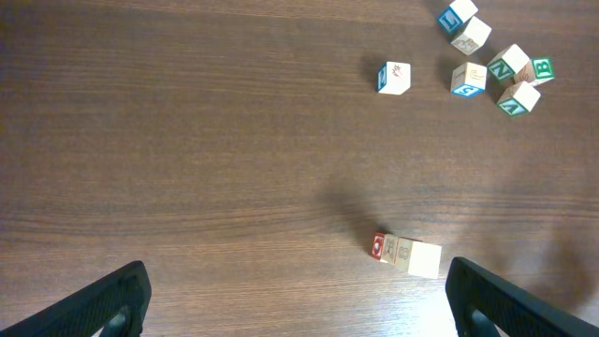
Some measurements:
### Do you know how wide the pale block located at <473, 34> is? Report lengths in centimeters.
3.5

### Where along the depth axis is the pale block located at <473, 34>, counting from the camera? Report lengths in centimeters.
39.2

